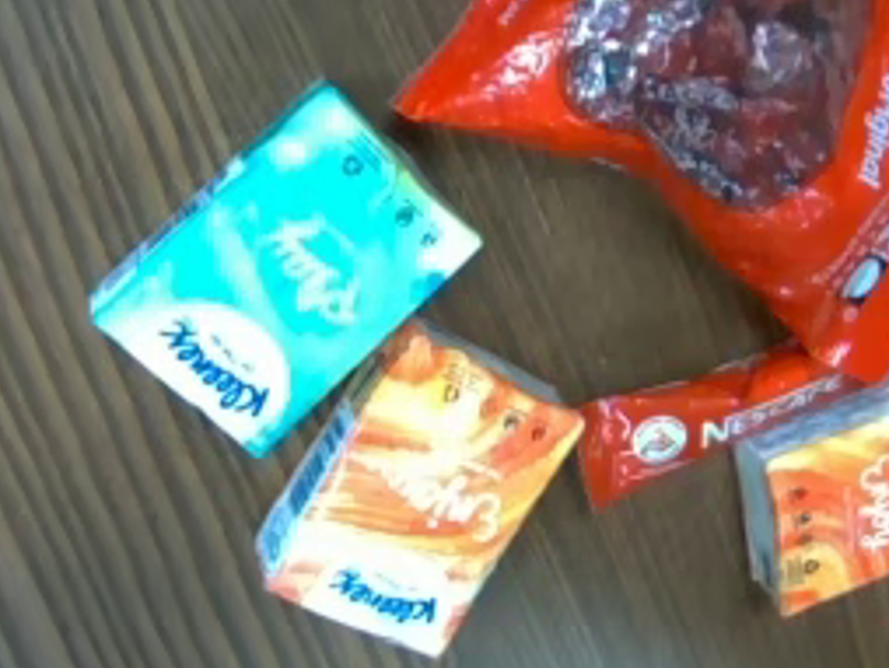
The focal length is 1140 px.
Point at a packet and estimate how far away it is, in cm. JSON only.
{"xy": [446, 442], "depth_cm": 27.6}
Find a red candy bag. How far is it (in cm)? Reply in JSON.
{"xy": [715, 40], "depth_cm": 26.3}
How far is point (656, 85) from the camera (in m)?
0.259
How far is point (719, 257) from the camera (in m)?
0.289
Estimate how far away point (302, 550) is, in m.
0.273
